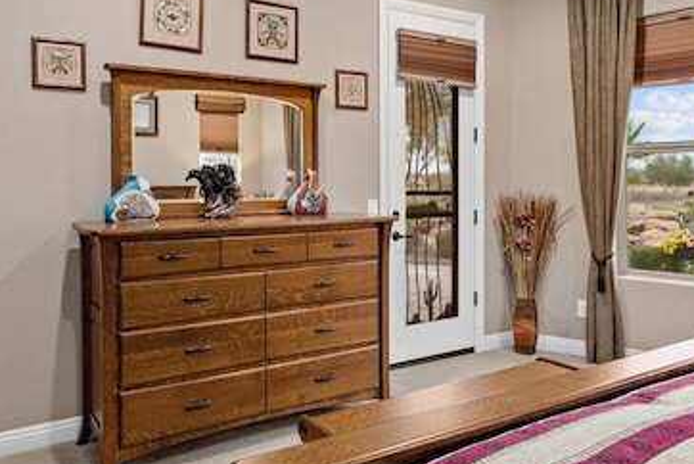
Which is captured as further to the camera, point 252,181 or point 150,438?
point 252,181

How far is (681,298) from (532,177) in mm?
1265

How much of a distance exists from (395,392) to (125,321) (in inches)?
70.8

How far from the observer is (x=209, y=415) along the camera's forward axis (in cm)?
278

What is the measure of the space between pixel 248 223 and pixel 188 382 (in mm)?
737

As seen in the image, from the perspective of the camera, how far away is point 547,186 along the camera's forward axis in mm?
4638

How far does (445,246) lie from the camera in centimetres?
451

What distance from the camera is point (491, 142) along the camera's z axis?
4.67 metres

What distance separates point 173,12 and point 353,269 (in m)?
1.64

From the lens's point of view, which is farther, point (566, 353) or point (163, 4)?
point (566, 353)

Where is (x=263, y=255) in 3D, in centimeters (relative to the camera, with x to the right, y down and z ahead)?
(-39, 11, 290)

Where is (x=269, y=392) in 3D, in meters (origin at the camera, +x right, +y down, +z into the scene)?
(-0.36, 0.74, 2.94)

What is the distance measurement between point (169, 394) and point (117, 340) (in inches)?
12.9

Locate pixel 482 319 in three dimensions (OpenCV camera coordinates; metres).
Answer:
(0.98, 0.63, 4.69)

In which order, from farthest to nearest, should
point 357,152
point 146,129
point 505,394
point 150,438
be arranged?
1. point 357,152
2. point 146,129
3. point 150,438
4. point 505,394

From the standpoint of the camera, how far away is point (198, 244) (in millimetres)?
2703

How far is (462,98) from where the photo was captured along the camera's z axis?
14.8 feet

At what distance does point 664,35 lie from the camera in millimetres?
4079

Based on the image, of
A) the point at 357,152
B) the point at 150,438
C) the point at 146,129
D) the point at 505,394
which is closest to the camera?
the point at 505,394

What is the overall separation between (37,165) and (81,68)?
1.70ft

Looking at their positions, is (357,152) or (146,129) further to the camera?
(357,152)

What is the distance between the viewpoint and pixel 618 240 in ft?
14.5

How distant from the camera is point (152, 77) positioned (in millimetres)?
3144
